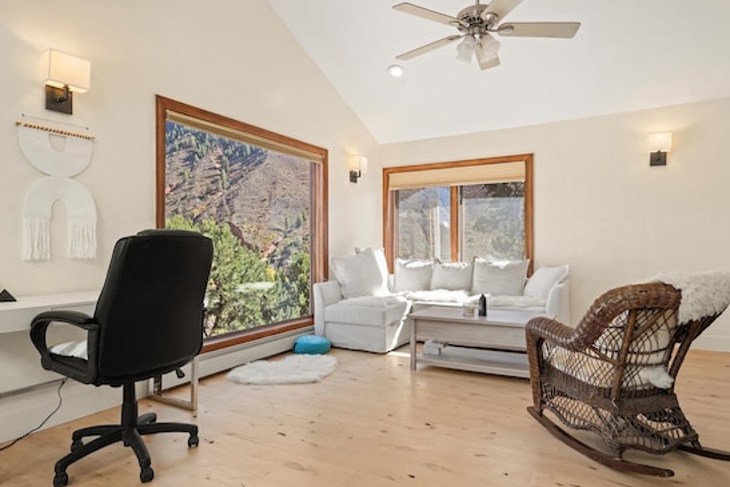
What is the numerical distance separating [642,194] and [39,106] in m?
5.23

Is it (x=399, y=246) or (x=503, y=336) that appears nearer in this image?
(x=503, y=336)

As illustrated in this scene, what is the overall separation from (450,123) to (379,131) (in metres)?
0.97

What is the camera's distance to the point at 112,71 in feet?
9.69

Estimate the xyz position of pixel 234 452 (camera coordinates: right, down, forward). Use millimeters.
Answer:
(-661, 1060, 2266)

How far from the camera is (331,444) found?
2346 millimetres

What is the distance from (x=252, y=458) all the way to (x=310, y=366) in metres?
1.61

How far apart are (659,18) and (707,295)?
290 cm

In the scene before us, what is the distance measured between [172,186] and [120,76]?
0.84m

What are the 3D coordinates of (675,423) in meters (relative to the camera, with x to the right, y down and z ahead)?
(1.49, 0.86, 2.13)

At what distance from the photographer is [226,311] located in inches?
153

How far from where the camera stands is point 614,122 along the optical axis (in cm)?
482

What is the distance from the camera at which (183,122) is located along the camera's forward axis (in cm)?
347

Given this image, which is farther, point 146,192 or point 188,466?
point 146,192

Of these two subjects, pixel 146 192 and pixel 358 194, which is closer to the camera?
pixel 146 192

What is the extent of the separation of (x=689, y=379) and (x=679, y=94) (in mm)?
2770

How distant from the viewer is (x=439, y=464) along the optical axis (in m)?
2.12

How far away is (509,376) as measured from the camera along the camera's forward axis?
3.50 metres

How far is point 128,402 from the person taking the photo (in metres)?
2.18

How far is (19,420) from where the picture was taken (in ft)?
8.07

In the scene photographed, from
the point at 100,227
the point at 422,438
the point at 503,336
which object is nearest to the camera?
the point at 422,438

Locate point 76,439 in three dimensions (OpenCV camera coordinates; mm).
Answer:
(-1382, 941, 2154)

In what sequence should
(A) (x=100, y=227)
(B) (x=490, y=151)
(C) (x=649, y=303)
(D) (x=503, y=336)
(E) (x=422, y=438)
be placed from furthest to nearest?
(B) (x=490, y=151) > (D) (x=503, y=336) > (A) (x=100, y=227) > (E) (x=422, y=438) > (C) (x=649, y=303)
